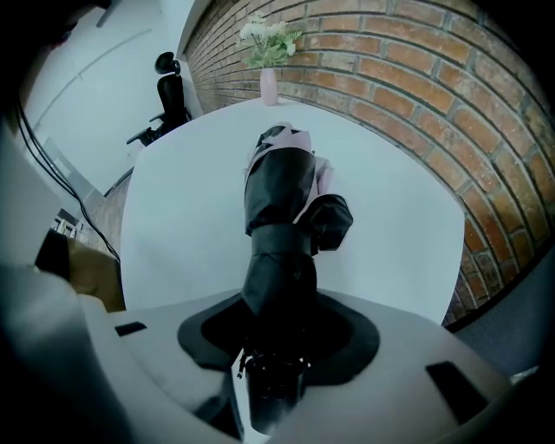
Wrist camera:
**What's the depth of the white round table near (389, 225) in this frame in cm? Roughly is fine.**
14 cm.

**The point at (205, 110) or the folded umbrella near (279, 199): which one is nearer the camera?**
The folded umbrella near (279, 199).

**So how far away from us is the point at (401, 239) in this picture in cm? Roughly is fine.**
13 cm.

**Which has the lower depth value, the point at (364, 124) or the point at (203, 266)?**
The point at (203, 266).

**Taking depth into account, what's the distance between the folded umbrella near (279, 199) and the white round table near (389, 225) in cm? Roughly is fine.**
15 cm.

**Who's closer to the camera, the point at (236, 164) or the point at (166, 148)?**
The point at (236, 164).

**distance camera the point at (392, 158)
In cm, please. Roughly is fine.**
21 cm.

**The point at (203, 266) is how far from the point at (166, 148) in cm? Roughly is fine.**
38 cm.

